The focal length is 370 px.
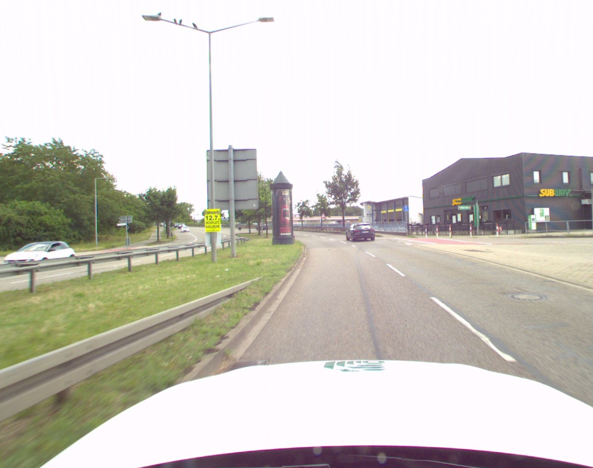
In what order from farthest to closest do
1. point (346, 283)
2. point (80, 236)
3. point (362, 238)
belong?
point (80, 236) → point (362, 238) → point (346, 283)

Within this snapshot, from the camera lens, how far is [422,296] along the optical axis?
24.0 feet

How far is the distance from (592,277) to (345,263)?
8358mm

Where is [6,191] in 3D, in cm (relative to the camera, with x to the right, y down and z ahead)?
(-3745, -562, 5509)

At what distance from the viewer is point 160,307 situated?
7376 millimetres

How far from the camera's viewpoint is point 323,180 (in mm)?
49980

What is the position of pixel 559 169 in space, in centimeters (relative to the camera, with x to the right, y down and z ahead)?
(2486, -598, 3185)

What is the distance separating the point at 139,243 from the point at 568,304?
212 ft

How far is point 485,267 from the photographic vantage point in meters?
10.8

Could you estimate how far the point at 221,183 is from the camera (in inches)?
756

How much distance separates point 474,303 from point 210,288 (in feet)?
19.5

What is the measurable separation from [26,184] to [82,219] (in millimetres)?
8291

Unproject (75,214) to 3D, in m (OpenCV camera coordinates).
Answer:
(-28.18, -2.61, 53.45)

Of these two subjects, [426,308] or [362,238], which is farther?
[362,238]

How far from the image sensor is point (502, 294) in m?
7.00

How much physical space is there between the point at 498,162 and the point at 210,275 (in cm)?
3249

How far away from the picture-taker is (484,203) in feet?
120

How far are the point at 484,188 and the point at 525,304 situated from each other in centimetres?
3473

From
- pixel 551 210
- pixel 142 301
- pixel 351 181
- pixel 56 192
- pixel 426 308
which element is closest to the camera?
pixel 426 308

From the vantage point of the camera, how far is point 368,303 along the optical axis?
7.09 metres

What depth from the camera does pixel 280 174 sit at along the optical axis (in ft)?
90.0

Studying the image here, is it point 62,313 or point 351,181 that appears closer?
point 62,313

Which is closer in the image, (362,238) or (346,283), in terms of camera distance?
(346,283)
